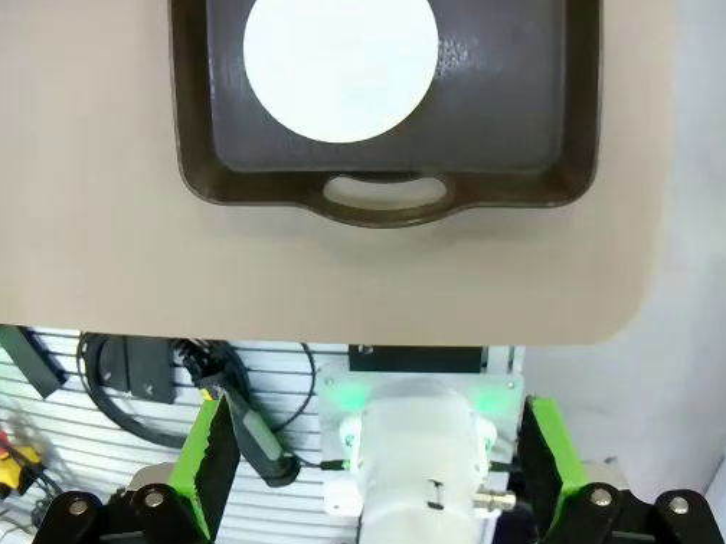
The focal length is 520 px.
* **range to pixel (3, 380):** 67.5 cm
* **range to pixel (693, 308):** 133.5 cm
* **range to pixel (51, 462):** 73.6 cm
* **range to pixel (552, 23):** 31.1 cm
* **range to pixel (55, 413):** 68.7 cm
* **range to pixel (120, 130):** 36.8 cm
